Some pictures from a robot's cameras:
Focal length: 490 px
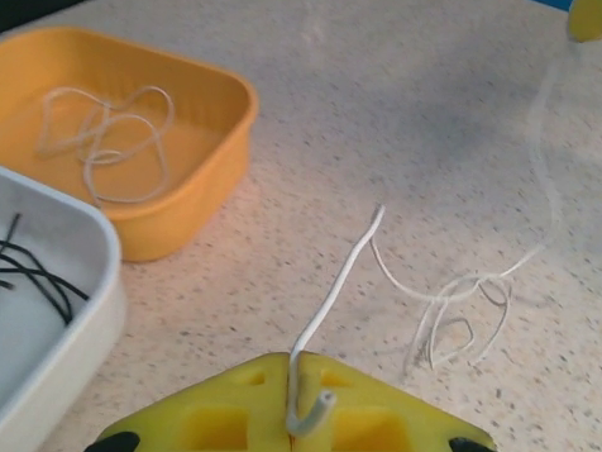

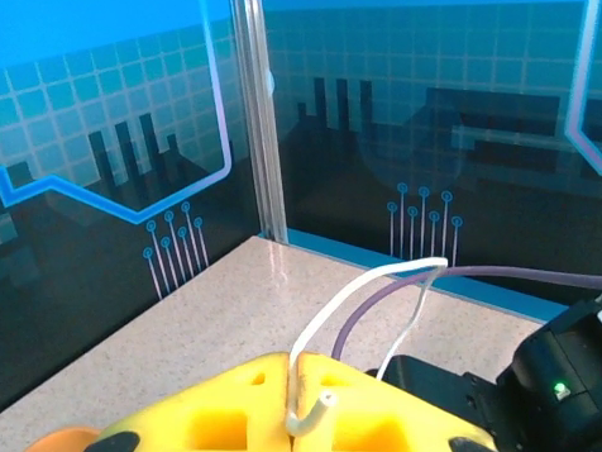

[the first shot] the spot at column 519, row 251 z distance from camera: 35 cm
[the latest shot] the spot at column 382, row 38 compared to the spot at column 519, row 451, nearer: the spot at column 519, row 451
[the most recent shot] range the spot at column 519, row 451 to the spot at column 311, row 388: 24 cm
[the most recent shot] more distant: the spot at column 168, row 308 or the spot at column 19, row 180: the spot at column 168, row 308
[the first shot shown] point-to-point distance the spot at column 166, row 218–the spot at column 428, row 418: 25 cm
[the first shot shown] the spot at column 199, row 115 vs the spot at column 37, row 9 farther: the spot at column 37, row 9
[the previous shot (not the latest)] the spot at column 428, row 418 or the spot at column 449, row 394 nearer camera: the spot at column 428, row 418
